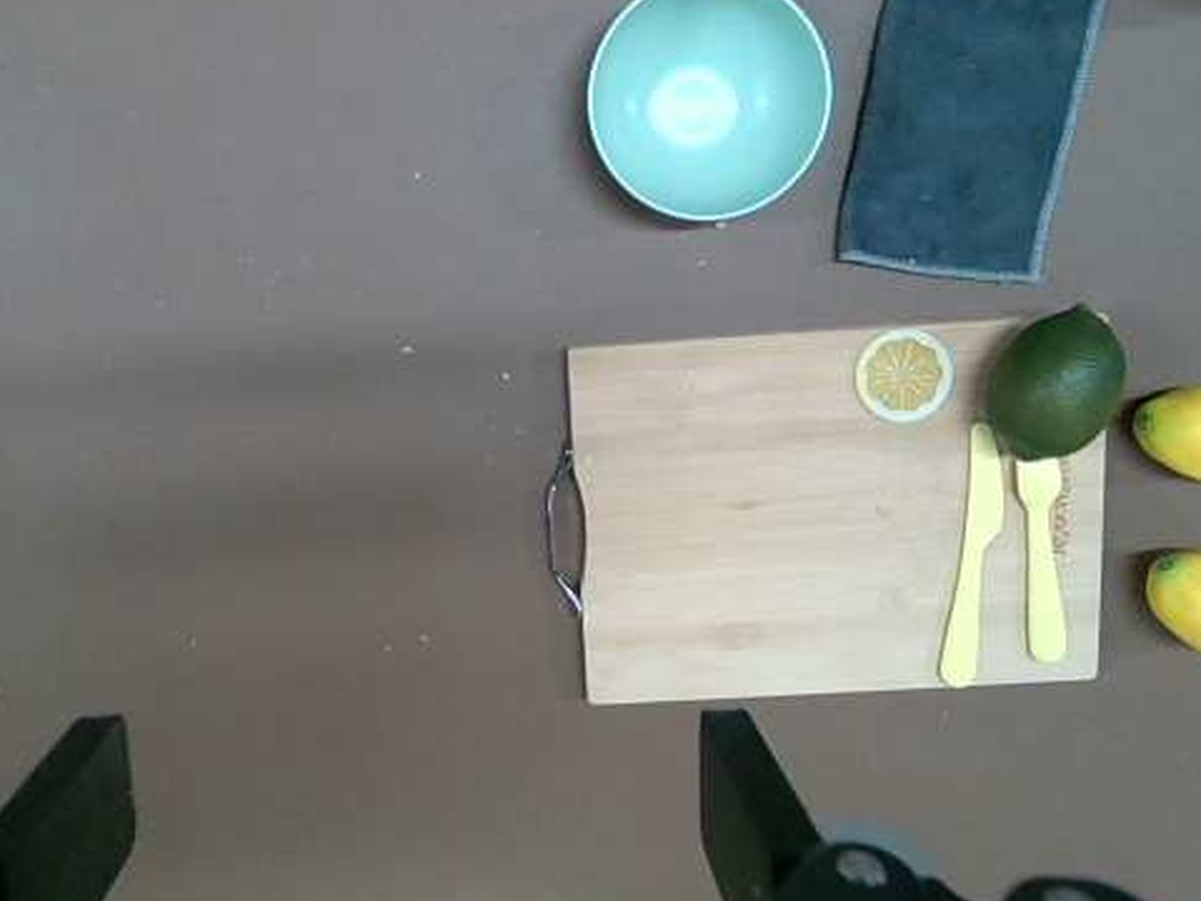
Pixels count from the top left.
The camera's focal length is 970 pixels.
Question: how far away is the lemon slice near (x=907, y=369) from the camera in this shot
Roughly is fine.
Answer: roughly 23 in

Question: I'm about to grab the lemon slice near (x=907, y=369). How wide is it? Roughly is fine.
Answer: roughly 2 in

Question: Please give distance of the green bowl near (x=711, y=71) from the cutting board near (x=771, y=526). Roughly is fine.
Answer: roughly 11 in

Question: Is the green bowl near (x=711, y=71)'s width under 2 in? (yes/no)
Answer: no

